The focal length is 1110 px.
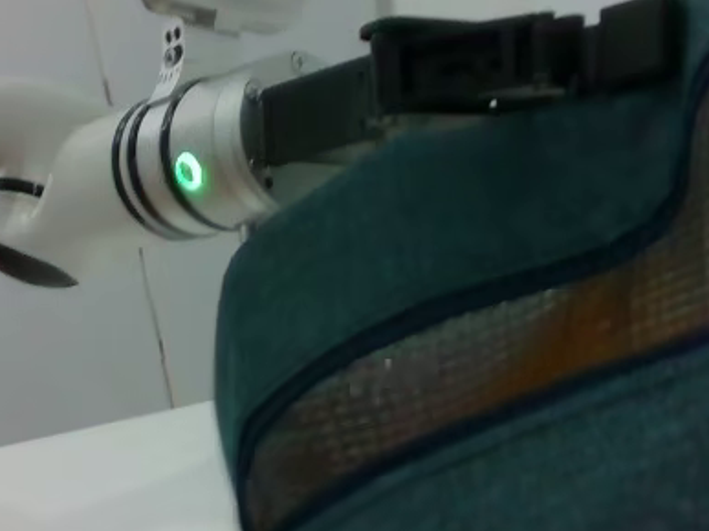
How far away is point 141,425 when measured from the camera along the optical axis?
77.4 cm

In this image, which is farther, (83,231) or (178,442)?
(178,442)

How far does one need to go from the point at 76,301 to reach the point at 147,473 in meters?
0.823

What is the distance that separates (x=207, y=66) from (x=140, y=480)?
0.318 m

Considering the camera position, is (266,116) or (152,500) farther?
(152,500)

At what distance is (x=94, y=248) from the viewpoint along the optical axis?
50.2 centimetres

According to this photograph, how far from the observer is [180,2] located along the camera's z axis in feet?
1.447

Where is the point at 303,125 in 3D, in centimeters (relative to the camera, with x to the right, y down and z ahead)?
(-1.7, -4.7, 37.9)

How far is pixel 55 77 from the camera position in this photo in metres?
1.382

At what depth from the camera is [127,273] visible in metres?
1.470

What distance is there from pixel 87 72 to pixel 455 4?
0.485 metres

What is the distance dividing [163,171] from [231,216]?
0.110ft

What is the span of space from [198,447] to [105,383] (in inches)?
32.40

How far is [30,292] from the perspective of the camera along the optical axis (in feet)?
4.790

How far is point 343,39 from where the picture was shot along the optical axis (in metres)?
1.399

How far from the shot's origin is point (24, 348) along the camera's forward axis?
1.480m

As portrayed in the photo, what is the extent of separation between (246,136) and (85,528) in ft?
1.011

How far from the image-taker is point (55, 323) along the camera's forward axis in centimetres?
147.6

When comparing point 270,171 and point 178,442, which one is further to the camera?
point 178,442

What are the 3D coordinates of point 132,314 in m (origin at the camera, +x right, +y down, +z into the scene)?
(-0.298, 0.065, 1.485)

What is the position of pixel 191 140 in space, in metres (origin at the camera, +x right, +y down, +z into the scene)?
(-0.063, -0.048, 0.429)
